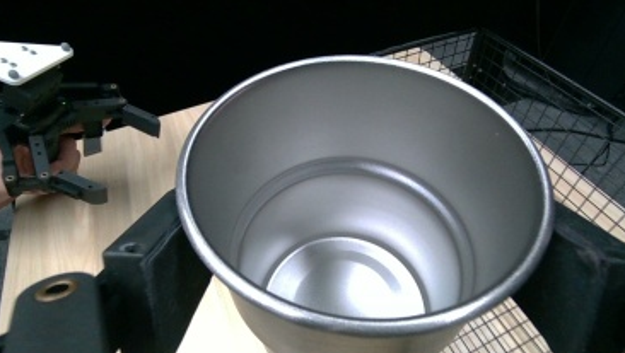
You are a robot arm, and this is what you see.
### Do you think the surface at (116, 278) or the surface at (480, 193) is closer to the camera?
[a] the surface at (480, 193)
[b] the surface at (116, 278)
b

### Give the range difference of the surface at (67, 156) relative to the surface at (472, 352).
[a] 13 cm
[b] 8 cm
b

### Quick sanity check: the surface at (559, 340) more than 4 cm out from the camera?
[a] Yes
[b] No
a

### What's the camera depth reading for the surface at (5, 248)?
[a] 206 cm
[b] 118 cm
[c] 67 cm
b

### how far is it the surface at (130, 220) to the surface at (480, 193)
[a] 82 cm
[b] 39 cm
b

